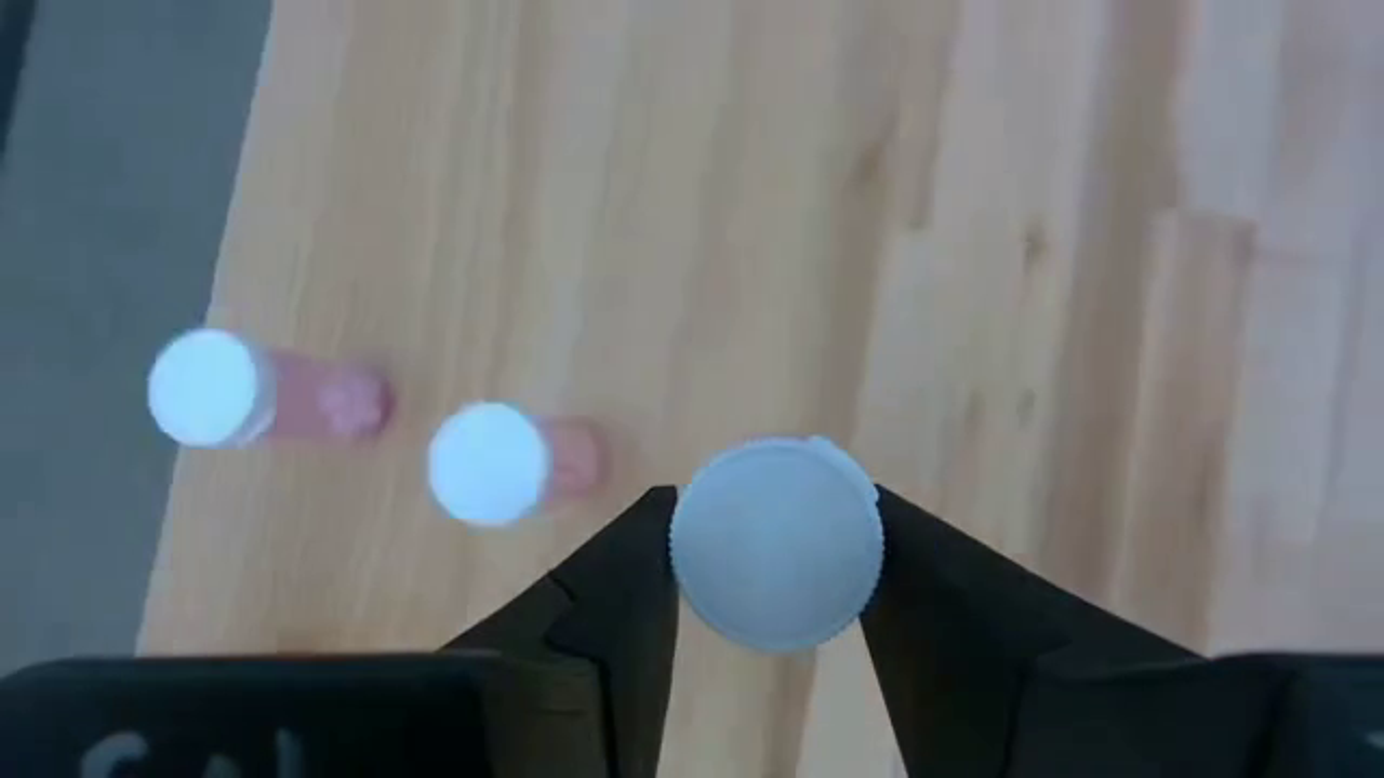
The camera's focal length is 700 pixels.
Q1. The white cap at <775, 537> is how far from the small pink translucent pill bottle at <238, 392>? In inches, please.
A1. Approximately 5.1 inches

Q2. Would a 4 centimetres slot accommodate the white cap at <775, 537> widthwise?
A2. Yep

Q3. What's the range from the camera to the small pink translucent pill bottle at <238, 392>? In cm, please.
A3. Approximately 15.2 centimetres

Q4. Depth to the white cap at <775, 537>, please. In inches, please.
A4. Approximately 3.3 inches

